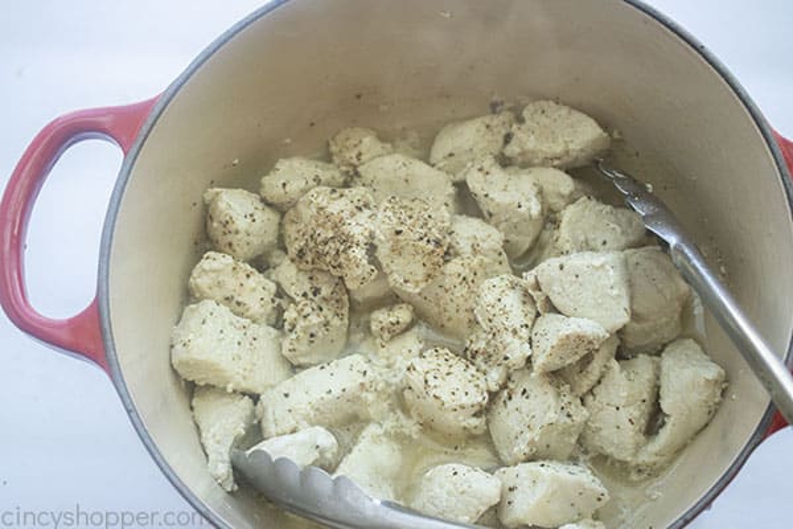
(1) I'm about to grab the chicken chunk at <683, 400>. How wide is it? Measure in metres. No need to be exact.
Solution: 0.02
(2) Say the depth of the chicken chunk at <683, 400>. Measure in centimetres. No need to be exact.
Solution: 52
